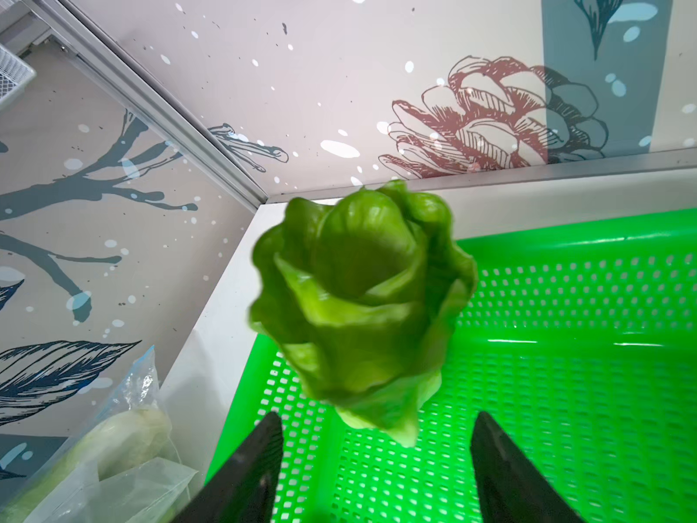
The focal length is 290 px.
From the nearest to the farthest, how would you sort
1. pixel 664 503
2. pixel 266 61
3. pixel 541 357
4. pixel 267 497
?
pixel 267 497 < pixel 664 503 < pixel 541 357 < pixel 266 61

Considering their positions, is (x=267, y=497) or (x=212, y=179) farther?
(x=212, y=179)

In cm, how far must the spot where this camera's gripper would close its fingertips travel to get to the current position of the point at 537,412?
18.0

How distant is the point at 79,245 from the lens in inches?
18.56

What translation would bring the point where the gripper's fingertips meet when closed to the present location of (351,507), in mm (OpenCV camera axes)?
(-6, 143, 154)

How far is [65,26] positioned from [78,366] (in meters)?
0.44

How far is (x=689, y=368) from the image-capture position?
0.17 m

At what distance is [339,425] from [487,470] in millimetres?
235

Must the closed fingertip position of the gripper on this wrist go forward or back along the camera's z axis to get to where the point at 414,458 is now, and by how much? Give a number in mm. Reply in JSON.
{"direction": "forward", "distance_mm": 144}

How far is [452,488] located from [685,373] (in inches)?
6.78

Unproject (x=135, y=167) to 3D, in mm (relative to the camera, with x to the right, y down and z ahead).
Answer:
(-347, -144, 514)

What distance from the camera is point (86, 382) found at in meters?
0.49

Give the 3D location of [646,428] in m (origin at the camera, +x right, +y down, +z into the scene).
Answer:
(0.190, 0.099, 0.170)

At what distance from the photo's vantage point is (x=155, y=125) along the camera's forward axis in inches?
20.60

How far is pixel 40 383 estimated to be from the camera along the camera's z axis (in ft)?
1.48

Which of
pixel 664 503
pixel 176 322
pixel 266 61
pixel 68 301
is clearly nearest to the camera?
pixel 664 503

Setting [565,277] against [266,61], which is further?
[266,61]

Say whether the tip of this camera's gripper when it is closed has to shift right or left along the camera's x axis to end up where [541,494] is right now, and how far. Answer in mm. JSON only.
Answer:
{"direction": "right", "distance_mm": 31}

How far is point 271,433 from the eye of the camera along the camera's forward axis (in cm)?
9.4

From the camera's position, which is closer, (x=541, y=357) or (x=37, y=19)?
(x=541, y=357)

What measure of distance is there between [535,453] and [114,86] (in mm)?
674

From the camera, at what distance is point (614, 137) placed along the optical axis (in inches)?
10.81

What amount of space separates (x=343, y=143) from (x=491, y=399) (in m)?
0.37

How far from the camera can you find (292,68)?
1.250 feet

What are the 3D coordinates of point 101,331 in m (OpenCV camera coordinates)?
(-0.382, 0.102, 0.495)

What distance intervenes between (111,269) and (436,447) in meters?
0.54

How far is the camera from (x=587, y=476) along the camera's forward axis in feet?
0.58
